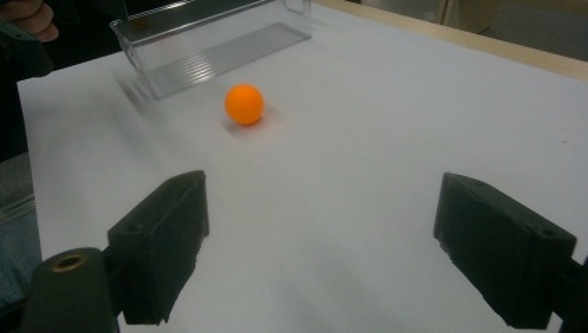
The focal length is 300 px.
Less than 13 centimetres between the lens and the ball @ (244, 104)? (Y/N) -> N.
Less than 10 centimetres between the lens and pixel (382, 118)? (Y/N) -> N.
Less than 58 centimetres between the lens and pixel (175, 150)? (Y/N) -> Y.
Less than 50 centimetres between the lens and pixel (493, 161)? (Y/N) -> Y.
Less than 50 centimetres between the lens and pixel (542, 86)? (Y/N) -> Y.
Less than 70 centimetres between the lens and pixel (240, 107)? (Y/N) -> Y.
